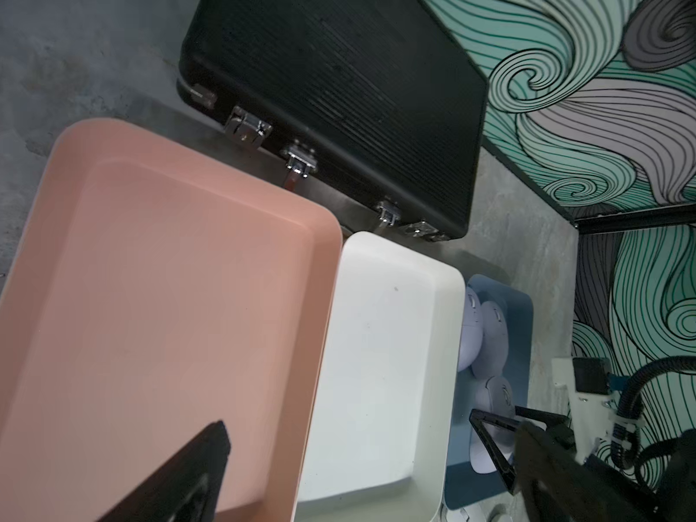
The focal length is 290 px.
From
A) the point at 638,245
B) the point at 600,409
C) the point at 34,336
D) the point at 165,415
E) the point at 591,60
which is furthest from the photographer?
the point at 638,245

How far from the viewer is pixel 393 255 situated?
13.09 inches

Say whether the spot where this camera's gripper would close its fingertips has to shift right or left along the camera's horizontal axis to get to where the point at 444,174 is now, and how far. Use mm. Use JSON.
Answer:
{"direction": "right", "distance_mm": 98}

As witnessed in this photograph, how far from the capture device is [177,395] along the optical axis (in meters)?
0.23

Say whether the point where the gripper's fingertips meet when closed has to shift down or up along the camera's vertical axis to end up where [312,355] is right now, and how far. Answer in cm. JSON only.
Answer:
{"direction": "down", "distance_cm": 2.5}

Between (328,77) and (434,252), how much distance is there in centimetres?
23.8

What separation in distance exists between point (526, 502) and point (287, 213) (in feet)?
0.80

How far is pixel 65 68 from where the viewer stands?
8.27 inches

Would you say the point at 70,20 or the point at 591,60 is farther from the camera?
the point at 591,60

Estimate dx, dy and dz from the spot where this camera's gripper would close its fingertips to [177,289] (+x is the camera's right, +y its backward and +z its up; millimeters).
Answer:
(-137, -141, 32)

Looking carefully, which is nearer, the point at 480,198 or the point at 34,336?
the point at 34,336

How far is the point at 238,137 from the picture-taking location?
240 mm

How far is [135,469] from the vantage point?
21.6 centimetres

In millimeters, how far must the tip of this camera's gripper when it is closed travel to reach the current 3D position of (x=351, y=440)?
249

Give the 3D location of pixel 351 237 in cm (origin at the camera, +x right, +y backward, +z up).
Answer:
(0.4, -27.2, 2.0)

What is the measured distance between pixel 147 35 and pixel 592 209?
84.4cm

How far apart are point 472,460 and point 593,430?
19.1cm

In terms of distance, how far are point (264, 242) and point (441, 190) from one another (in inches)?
7.37

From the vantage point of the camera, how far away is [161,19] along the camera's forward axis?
0.24 m

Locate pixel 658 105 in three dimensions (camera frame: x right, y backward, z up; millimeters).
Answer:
(436, -380, 205)

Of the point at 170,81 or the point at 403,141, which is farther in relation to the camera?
the point at 403,141

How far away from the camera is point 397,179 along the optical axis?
0.28 m

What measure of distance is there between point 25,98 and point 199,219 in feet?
0.37

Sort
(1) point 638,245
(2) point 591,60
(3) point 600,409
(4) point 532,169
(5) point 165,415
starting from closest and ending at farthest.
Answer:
(5) point 165,415, (3) point 600,409, (2) point 591,60, (4) point 532,169, (1) point 638,245

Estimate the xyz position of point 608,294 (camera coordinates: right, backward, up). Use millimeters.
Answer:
(606, -632, -73)

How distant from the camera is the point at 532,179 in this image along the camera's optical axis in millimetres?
584

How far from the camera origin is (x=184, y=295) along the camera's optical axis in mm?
237
